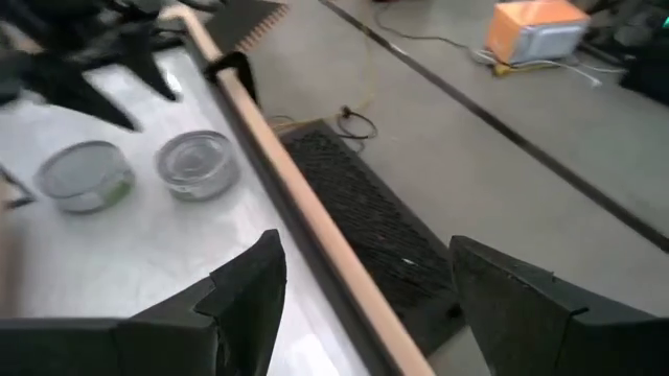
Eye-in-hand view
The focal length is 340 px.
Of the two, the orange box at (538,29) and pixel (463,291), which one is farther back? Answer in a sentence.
Seen from the camera, of the orange box at (538,29) and pixel (463,291) the further one is the orange box at (538,29).

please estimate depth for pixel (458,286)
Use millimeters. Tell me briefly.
Pixel (458,286) appears at a camera distance of 98 mm.

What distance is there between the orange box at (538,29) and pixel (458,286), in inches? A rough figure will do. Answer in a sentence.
The estimated distance from pixel (458,286) to the orange box at (538,29) is 92 in.

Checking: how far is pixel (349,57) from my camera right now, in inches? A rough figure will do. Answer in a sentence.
From where the picture was taken, pixel (349,57) is about 86 in away.

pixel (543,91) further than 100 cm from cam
Yes

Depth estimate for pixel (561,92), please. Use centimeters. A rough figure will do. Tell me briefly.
In camera coordinates, pixel (561,92) has a depth of 196 cm.

